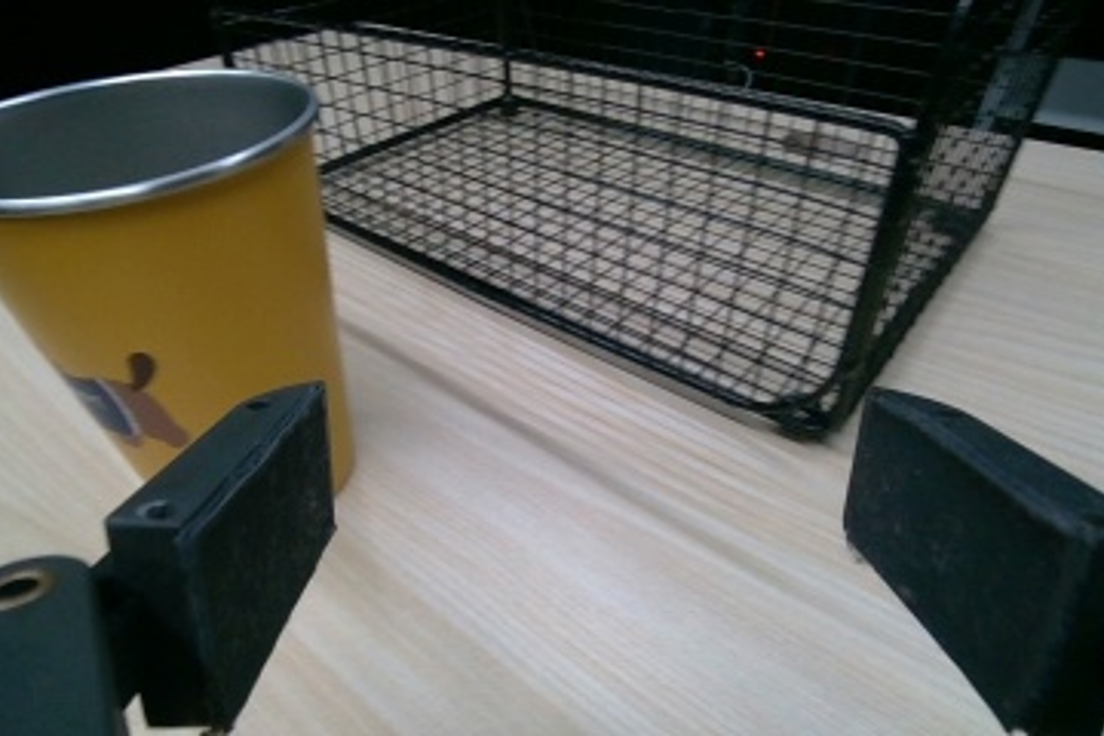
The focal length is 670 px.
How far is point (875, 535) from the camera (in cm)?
8.8
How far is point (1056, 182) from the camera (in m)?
0.366
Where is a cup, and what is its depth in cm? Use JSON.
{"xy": [121, 191], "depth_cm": 11.8}
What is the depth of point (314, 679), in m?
0.163
